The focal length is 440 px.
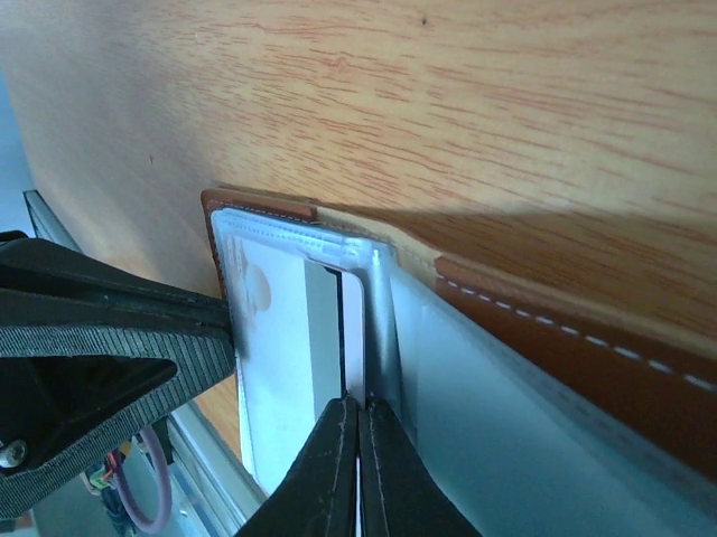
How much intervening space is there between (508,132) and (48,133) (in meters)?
0.37

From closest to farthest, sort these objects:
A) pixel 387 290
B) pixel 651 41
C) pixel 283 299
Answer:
pixel 651 41, pixel 387 290, pixel 283 299

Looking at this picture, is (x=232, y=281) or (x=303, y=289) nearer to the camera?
(x=303, y=289)

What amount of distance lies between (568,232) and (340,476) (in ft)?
0.16

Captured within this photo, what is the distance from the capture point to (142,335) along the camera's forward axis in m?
0.12

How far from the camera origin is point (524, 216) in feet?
0.21

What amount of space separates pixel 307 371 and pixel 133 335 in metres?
0.05

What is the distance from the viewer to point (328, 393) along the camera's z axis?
0.335 feet

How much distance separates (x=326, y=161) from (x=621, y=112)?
5.7 centimetres

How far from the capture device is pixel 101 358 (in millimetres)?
151

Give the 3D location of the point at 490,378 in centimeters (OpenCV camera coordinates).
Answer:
(2.2, 1.9, 7.2)

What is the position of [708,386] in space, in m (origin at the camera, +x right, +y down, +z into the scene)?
(0.043, 0.015, 0.053)

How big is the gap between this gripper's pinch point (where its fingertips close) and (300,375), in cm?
2.1

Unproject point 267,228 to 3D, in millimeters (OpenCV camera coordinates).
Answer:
(-22, -9, 109)

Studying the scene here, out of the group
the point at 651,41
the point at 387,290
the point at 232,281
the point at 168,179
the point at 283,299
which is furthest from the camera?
the point at 168,179

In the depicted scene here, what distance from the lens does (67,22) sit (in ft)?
0.69

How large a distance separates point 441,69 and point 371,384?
61 millimetres

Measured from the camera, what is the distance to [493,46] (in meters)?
0.06

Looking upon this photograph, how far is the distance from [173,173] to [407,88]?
11.7 cm

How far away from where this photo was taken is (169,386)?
0.12m

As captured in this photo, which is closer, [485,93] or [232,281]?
[485,93]

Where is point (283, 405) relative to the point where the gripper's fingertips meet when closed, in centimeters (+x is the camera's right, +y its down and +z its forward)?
(-2.0, 0.5, 2.7)

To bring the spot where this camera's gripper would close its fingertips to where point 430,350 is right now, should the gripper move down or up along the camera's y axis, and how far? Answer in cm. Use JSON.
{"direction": "up", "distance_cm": 1.8}

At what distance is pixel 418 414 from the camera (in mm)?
87

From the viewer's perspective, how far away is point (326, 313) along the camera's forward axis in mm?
96

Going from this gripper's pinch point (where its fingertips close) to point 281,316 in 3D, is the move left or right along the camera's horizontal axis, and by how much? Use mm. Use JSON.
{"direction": "left", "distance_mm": 19}

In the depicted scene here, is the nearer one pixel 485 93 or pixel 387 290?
pixel 485 93
